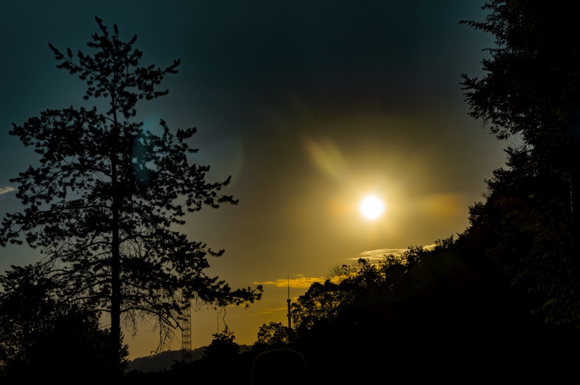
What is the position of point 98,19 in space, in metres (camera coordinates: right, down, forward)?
(-6.96, -6.30, 15.46)

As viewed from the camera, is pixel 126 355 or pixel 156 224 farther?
pixel 126 355

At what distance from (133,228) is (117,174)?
2116mm

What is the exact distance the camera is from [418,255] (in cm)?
6234

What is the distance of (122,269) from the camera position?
634 inches

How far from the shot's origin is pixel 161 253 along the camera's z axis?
1596 centimetres

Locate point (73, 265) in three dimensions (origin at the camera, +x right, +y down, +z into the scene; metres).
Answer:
(-7.77, 2.64, 15.27)

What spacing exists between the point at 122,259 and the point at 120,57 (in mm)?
7712

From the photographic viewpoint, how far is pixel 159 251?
16.0m

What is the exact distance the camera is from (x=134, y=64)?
1652cm

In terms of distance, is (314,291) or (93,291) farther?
(314,291)

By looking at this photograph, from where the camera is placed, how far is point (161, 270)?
1593 centimetres

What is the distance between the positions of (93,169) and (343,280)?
61.4m

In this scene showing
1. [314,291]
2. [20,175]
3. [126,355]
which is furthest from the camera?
[314,291]

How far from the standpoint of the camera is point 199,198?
1638 cm

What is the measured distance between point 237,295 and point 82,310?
560cm

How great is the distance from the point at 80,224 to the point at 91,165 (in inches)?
86.0

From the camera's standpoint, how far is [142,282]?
1588 cm

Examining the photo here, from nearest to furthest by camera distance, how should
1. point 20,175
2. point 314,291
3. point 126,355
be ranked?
1. point 20,175
2. point 126,355
3. point 314,291

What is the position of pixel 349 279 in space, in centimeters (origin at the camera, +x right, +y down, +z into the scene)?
(1016, 1482, 7256)

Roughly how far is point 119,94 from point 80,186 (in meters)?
3.85

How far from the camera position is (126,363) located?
166 feet

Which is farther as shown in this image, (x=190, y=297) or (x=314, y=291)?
(x=314, y=291)
